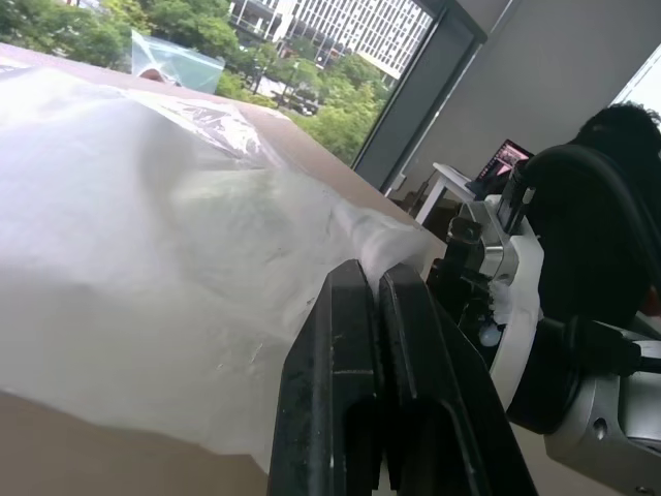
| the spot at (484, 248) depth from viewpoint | 133 mm |
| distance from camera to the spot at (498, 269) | 134 mm |
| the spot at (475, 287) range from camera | 137 mm |
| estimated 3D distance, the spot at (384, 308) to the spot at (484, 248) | 74 mm |
